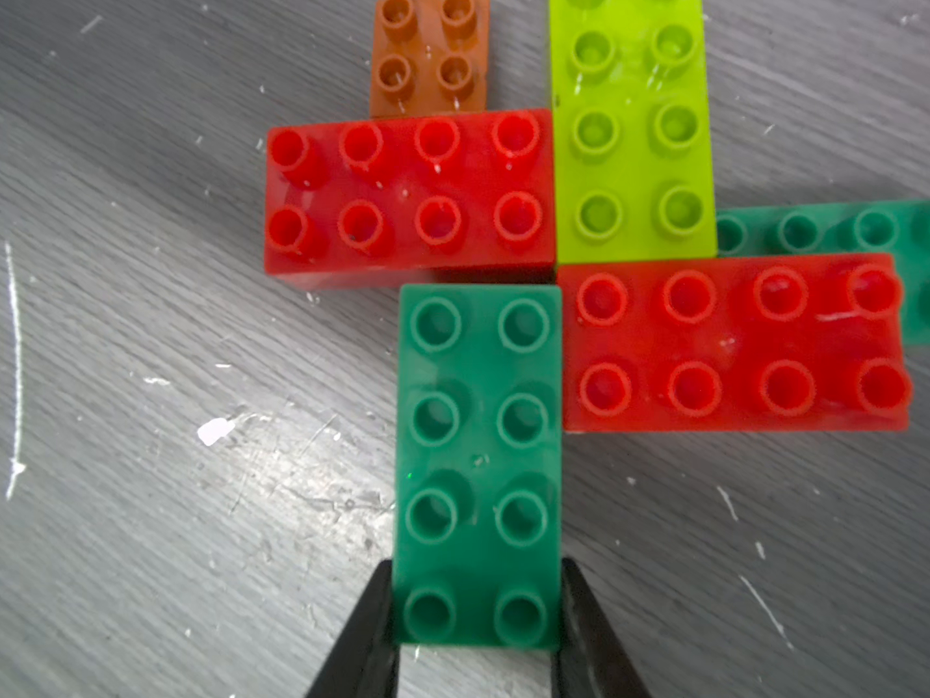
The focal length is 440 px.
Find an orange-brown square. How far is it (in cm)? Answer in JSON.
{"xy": [430, 53], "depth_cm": 11.5}
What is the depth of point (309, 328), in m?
0.13
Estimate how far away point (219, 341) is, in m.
0.14
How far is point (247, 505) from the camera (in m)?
0.13
